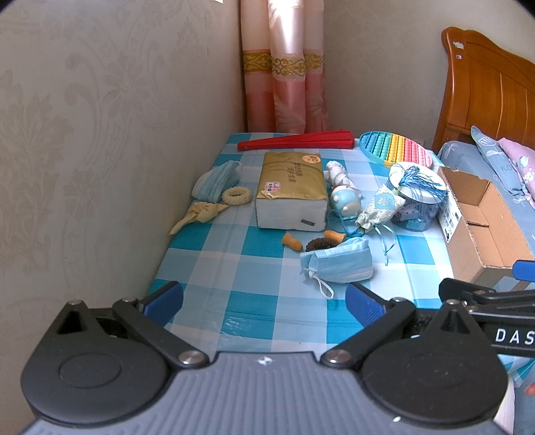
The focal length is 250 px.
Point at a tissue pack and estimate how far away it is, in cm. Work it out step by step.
Position in the image: (292, 198)
Edge pixels: (258, 188), (326, 193)
Apparent span = √((326 - 258)² + (193 - 188)²) = 68 px
Actual span ≈ 9.3 cm
Depth = focal length × actual span / apparent span = 250 × 9.3 / 68 = 34.2 cm
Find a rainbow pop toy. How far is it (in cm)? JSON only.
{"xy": [385, 148], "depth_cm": 54.1}
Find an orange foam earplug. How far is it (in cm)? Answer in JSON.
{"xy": [288, 240], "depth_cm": 33.2}
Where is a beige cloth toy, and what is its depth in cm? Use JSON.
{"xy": [201, 212], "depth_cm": 36.7}
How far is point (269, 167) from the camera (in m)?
0.38
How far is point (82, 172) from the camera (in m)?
0.17
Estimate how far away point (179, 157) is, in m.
0.37
